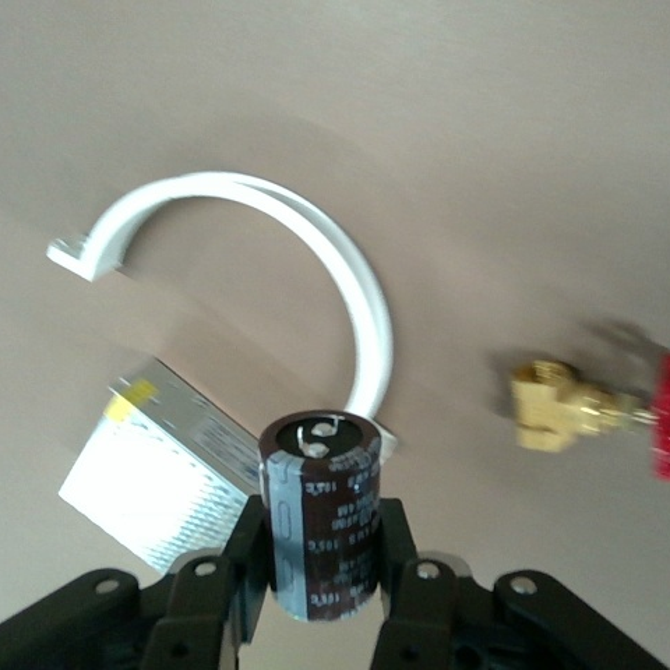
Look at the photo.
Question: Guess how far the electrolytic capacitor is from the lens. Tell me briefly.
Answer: From the viewpoint of this photo, the electrolytic capacitor is 12.5 cm away.

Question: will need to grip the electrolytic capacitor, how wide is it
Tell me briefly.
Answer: The electrolytic capacitor is roughly 2.7 cm across.

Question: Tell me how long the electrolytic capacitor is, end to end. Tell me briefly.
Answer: Along its longest axis, the electrolytic capacitor measures 5.2 cm.

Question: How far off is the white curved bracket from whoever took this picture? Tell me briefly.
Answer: From the viewpoint of this photo, the white curved bracket is 23.1 cm away.

